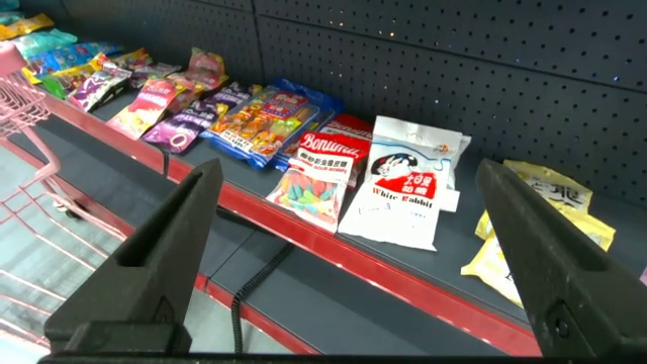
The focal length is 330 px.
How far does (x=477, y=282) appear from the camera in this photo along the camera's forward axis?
1.449ft

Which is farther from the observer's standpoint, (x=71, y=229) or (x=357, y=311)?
(x=71, y=229)

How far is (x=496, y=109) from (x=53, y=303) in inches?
50.27

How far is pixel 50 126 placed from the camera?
1346mm

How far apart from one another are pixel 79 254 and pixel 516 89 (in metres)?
1.30

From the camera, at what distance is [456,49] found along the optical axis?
0.53 m

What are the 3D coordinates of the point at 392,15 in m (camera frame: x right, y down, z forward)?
(0.112, -0.279, 0.550)

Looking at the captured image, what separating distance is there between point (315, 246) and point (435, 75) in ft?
1.17

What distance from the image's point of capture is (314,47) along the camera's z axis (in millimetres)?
665

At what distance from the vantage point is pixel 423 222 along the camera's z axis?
481 mm

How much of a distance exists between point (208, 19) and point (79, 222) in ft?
2.86

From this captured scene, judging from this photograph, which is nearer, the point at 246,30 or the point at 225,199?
the point at 225,199

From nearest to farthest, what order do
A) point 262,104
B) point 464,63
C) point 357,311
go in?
1. point 464,63
2. point 262,104
3. point 357,311

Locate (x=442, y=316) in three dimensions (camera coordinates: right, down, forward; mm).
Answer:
(159, 182, 454)

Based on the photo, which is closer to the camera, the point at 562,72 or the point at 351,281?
the point at 562,72

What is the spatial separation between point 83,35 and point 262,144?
38.08 inches

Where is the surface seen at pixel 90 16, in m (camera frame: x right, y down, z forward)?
(-0.731, -0.521, 1.027)

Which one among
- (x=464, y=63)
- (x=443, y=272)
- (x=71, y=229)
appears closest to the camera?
(x=443, y=272)

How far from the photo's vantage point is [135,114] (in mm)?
706

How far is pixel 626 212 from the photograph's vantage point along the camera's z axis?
0.53m

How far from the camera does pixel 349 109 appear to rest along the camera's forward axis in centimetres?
72.3

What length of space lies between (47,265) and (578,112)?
144.9 centimetres

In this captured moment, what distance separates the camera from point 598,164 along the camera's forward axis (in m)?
0.53
